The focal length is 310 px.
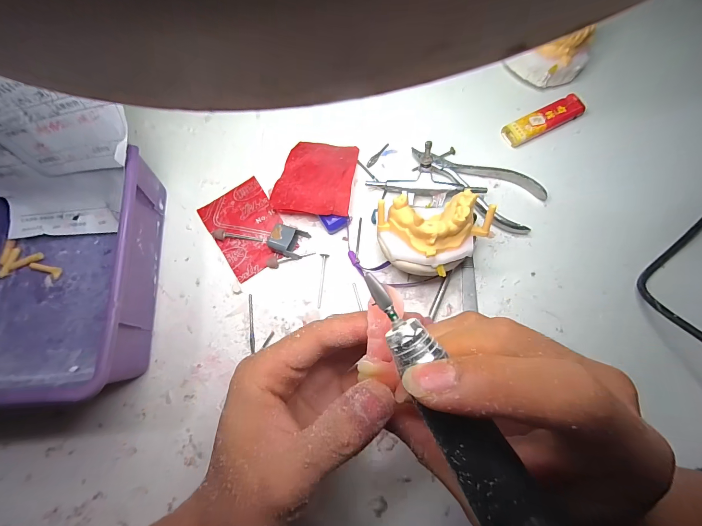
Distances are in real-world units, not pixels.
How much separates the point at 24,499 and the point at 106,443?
0.07 meters

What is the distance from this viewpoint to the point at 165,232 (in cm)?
28.2

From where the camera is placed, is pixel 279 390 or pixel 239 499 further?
pixel 279 390

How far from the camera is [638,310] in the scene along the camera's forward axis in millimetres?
253

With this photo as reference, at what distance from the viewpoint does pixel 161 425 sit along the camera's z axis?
0.23 m

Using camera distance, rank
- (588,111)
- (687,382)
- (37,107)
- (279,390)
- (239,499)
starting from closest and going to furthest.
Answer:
(239,499) < (279,390) < (37,107) < (687,382) < (588,111)

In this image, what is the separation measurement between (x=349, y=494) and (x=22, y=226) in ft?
1.15

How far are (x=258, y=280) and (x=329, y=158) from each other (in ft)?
0.42

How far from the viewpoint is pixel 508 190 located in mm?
284

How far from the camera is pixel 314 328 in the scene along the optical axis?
0.507 feet

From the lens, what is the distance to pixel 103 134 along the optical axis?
0.22 meters

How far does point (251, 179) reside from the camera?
0.29 metres

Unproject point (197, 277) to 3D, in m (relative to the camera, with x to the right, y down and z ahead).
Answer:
(-0.131, 0.012, 0.268)

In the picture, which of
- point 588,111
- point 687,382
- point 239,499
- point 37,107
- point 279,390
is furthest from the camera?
point 588,111

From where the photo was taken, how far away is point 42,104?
207 millimetres

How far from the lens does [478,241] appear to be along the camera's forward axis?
0.27 meters

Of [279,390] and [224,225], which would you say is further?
[224,225]

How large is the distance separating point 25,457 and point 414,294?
318mm

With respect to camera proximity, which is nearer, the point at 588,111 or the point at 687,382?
the point at 687,382

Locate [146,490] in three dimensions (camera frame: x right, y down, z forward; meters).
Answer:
(-0.144, 0.161, 0.221)

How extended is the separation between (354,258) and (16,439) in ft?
0.96

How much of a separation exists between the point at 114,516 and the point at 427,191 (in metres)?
0.34

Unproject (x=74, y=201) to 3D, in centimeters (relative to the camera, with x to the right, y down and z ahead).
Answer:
(-23.9, -5.3, 27.1)
